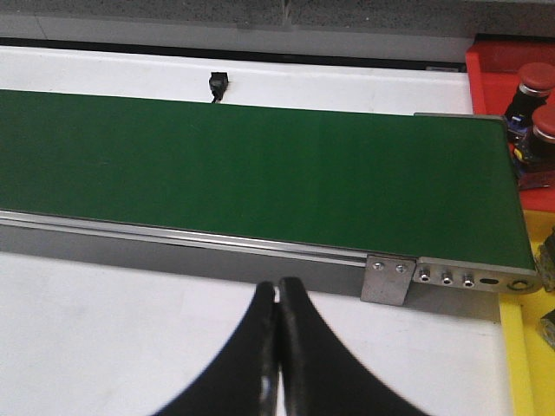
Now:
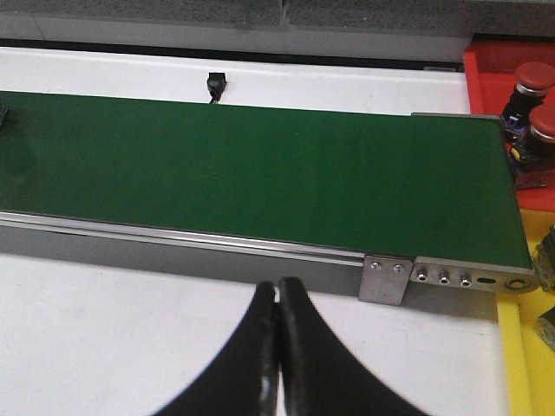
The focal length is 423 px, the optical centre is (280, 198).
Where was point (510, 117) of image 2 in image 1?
[512, 117]
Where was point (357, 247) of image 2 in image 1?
[359, 247]
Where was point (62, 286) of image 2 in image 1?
[63, 285]
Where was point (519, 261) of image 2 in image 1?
[522, 262]
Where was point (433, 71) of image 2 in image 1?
[435, 71]
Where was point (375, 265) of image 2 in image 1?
[377, 265]
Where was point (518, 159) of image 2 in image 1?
[520, 159]
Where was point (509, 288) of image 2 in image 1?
[512, 288]
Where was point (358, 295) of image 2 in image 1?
[360, 295]
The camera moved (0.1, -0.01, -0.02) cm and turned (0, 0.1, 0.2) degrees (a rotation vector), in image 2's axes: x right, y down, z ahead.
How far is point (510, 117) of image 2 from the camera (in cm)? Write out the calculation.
Match in image 1: (512, 117)
Lens distortion: small
Corrected for the turn = (512, 117) rotated by (0, -0.1, -0.2) degrees = (511, 116)
Shift in x = 511 - 510 = 1 px, too small to triangulate
Depth ≈ 42.4 cm
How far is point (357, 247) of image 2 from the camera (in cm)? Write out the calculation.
Match in image 1: (359, 247)
Lens distortion: small
Corrected for the turn = (359, 247) rotated by (0, -0.1, -0.2) degrees = (358, 247)
Shift in x = 358 - 357 = 1 px, too small to triangulate
Depth ≈ 30.1 cm
